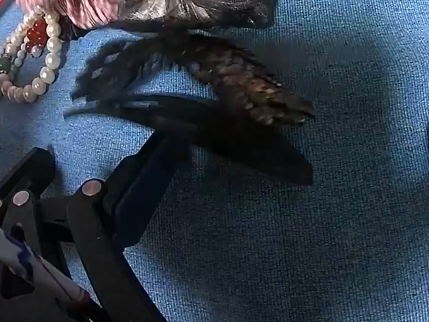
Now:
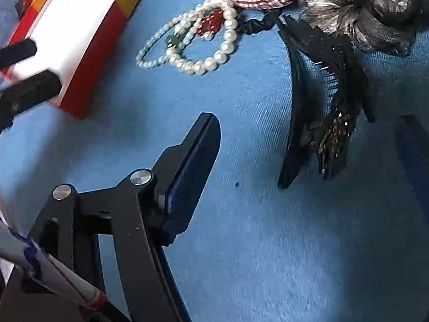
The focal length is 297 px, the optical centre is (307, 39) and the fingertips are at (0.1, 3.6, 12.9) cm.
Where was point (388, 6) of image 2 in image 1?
out of view
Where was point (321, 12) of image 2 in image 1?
out of view
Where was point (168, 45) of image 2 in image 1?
[0, 72]
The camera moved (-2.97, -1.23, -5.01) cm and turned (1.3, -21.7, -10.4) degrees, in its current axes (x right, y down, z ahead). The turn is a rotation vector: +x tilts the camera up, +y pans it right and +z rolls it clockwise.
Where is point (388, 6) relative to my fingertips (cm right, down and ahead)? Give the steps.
Match in image 1: out of view, so can't triangulate
Depth: about 16.4 cm
Right of the camera = (x - centre x) * depth / focal length = (388 - 307) * 16.4 / 297 = 4.5 cm
Down from the camera = (y - centre y) * depth / focal length = (6 - 39) * 16.4 / 297 = -1.8 cm
Offset = (right, down, depth) - fingertips = (4.5, -1.8, 16.4) - (0.1, 3.6, 12.9) = (4.4, -5.4, 3.5) cm
If I closed now, would that point be between the fingertips? no
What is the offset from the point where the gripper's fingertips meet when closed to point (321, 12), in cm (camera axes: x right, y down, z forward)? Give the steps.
Match in image 1: out of view, so can't triangulate
Depth: about 19.4 cm
Right of the camera = (x - centre x) * depth / focal length = (321 - 307) * 19.4 / 297 = 0.9 cm
Down from the camera = (y - centre y) * depth / focal length = (12 - 39) * 19.4 / 297 = -1.8 cm
Offset = (right, down, depth) - fingertips = (0.9, -1.8, 19.4) - (0.1, 3.6, 12.9) = (0.8, -5.4, 6.5) cm
If I closed now, would that point be between the fingertips? no
